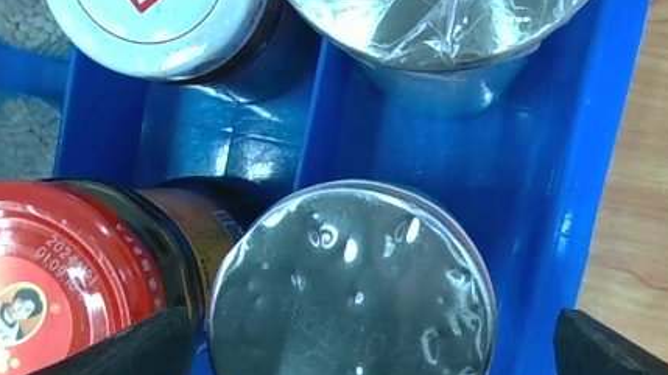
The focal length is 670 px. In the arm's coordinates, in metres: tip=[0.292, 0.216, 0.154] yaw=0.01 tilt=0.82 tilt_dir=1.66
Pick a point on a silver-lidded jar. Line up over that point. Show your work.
Silver-lidded jar: pixel (351, 315)
Where the gripper would land: (370, 328)
Offset right in the picture ~ -0.002 m
Offset up in the picture ~ 0.006 m
Picture right, in the arm's axes = (cos(yaw), sin(yaw)) = (cos(0.01), sin(0.01)) = (1.000, 0.010)
Picture up, in the arm's axes = (-sin(yaw), cos(yaw)) = (-0.010, 1.000)
Move = offset right * picture right + offset up * picture up = -0.002 * (1.000, 0.010) + 0.006 * (-0.010, 1.000) = (-0.002, 0.006) m
New position = tip + move = (0.292, 0.216) + (-0.002, 0.006) = (0.290, 0.222) m
Distance to move = sqrt((-0.002)**2 + 0.006**2) = 0.006 m
Lined up before moving (within 0.02 m)? 0.006 < 0.02, so yes
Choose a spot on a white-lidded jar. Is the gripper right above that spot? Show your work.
White-lidded jar: pixel (167, 3)
Where the gripper would land: (370, 328)
Offset right in the picture ~ -0.059 m
Offset up in the picture ~ 0.082 m
Picture right, in the arm's axes = (cos(yaw), sin(yaw)) = (cos(0.01), sin(0.01)) = (1.000, 0.010)
Picture up, in the arm's axes = (-sin(yaw), cos(yaw)) = (-0.010, 1.000)
Move = offset right * picture right + offset up * picture up = -0.059 * (1.000, 0.010) + 0.082 * (-0.010, 1.000) = (-0.060, 0.081) m
New position = tip + move = (0.292, 0.216) + (-0.060, 0.081) = (0.232, 0.297) m
Distance to move = sqrt((-0.060)**2 + 0.081**2) = 0.101 m
Lined up (within 0.02 m)? 0.101 >= 0.02, so no
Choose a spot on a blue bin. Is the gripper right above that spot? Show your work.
Blue bin: pixel (511, 165)
Where the gripper would land: (370, 328)
Offset right in the picture ~ 0.040 m
Offset up in the picture ~ 0.045 m
Picture right, in the arm's axes = (cos(yaw), sin(yaw)) = (cos(0.01), sin(0.01)) = (1.000, 0.010)
Picture up, in the arm's axes = (-sin(yaw), cos(yaw)) = (-0.010, 1.000)
Move = offset right * picture right + offset up * picture up = 0.040 * (1.000, 0.010) + 0.045 * (-0.010, 1.000) = (0.040, 0.045) m
New position = tip + move = (0.292, 0.216) + (0.040, 0.045) = (0.332, 0.261) m
Distance to move = sqrt(0.040**2 + 0.045**2) = 0.060 m
Lined up (within 0.02 m)? 0.060 >= 0.02, so no
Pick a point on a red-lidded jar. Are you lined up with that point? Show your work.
Red-lidded jar: pixel (33, 263)
Where the gripper would land: (370, 328)
Offset right in the picture ~ -0.074 m
Offset up in the picture ~ 0.015 m
Picture right, in the arm's axes = (cos(yaw), sin(yaw)) = (cos(0.01), sin(0.01)) = (1.000, 0.010)
Picture up, in the arm's axes = (-sin(yaw), cos(yaw)) = (-0.010, 1.000)
Move = offset right * picture right + offset up * picture up = -0.074 * (1.000, 0.010) + 0.015 * (-0.010, 1.000) = (-0.074, 0.014) m
New position = tip + move = (0.292, 0.216) + (-0.074, 0.014) = (0.218, 0.230) m
Distance to move = sqrt((-0.074)**2 + 0.014**2) = 0.075 m
Lined up (within 0.02 m)? 0.075 >= 0.02, so no
